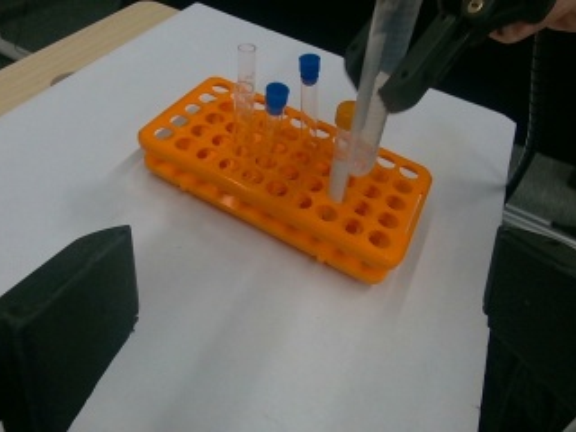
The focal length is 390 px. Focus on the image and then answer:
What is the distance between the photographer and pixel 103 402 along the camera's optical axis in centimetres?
24.2

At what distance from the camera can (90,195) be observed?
0.34m

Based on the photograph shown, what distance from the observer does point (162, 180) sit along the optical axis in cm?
36.4

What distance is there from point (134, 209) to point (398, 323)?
0.24 metres

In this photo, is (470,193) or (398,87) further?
(470,193)

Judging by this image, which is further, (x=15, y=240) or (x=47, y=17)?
(x=47, y=17)

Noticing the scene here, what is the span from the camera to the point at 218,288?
305 millimetres

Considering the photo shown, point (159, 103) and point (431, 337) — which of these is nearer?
point (431, 337)

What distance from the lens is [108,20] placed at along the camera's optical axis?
0.56 m

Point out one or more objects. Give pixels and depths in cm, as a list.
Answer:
- orange rack (281, 180): 32.2 cm

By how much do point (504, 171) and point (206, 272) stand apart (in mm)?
356

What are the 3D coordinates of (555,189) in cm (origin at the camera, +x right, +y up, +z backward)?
(99.6, 9.7, -148.1)

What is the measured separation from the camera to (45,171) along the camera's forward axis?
13.71 inches

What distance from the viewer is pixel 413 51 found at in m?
0.16

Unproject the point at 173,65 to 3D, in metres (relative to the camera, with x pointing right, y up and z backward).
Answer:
(-0.143, 0.187, -0.482)

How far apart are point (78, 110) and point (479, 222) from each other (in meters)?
0.43

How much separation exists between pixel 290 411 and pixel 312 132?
23.7 cm

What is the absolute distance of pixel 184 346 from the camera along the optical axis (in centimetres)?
27.3
